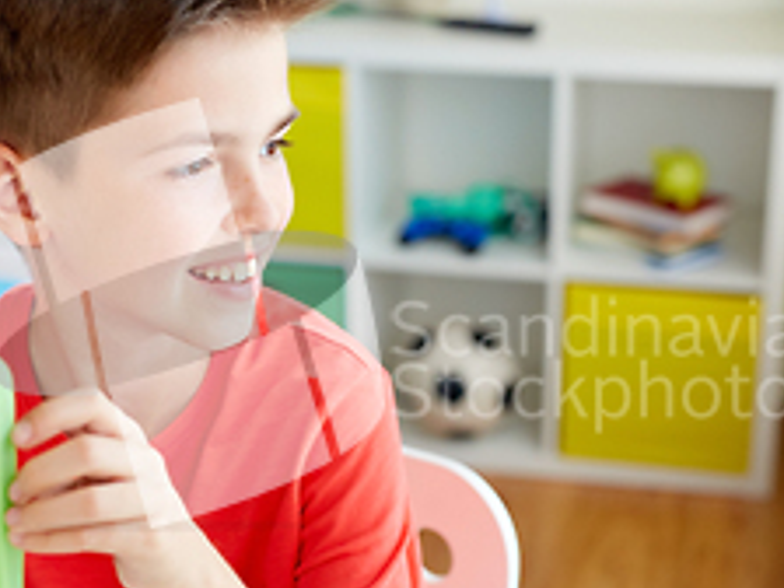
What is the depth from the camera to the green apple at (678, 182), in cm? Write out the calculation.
Edges: (680, 146), (680, 210)
Physical size across the view ≈ 9.4 cm
Apparent size = 210 − 146 = 64 px
Focal length ≈ 1490 px
Depth = focal length × physical size ÷ apparent size = 1490 × 9.4 ÷ 64 = 218.8 cm
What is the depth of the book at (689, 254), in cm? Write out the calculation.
Edges: (647, 264), (722, 249)
Physical size across the view ≈ 11.2 cm
Apparent size = √((722 − 647)² + (264 − 249)²) = 76 px
Depth = focal length × physical size ÷ apparent size = 1490 × 11.2 ÷ 76 = 219.6 cm
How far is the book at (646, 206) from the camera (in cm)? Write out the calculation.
Edges: (583, 192), (723, 221)
Physical size across the view ≈ 21.5 cm
Apparent size = √((723 − 583)² + (221 − 192)²) = 143 px
Depth = focal length × physical size ÷ apparent size = 1490 × 21.5 ÷ 143 = 224.0 cm
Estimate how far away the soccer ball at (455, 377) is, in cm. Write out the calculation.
Edges: (392, 375), (518, 375)
Physical size across the view ≈ 19.5 cm
Apparent size = 518 − 392 = 126 px
Depth = focal length × physical size ÷ apparent size = 1490 × 19.5 ÷ 126 = 230.6 cm
